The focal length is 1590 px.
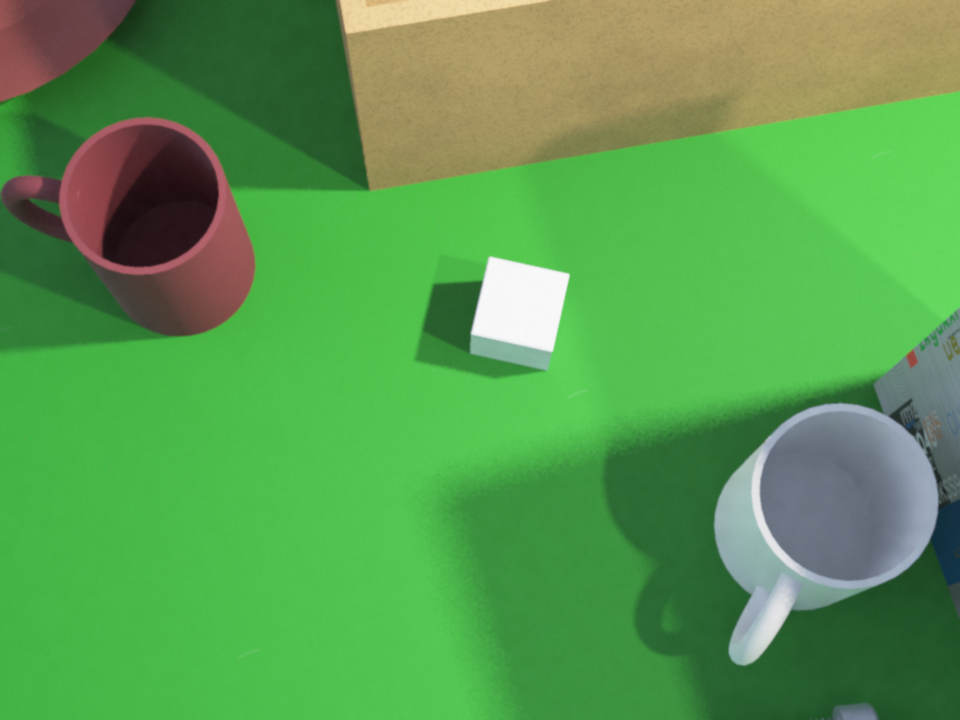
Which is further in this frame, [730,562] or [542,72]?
[730,562]

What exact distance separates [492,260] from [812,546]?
0.633ft

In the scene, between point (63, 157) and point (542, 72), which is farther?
point (63, 157)

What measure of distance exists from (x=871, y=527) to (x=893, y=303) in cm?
10.8

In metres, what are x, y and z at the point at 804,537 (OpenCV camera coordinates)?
(0.146, 0.080, 0.717)

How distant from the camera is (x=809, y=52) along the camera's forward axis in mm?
693

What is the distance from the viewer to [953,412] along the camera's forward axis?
0.649m

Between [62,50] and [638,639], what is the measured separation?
38.4 cm

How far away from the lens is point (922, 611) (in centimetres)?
71.4

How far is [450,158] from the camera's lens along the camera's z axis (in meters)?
0.737

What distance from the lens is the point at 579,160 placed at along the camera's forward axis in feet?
2.506

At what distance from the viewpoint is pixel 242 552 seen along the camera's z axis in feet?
2.349

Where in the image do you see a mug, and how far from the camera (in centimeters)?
[822, 515], 72.0 centimeters

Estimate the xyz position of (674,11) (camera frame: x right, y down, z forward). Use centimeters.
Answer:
(7.7, -13.7, 62.8)

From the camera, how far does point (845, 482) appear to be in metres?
0.724

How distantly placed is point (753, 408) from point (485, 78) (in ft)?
0.662

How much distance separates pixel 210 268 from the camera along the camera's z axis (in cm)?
67.3

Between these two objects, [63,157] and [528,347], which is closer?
[528,347]
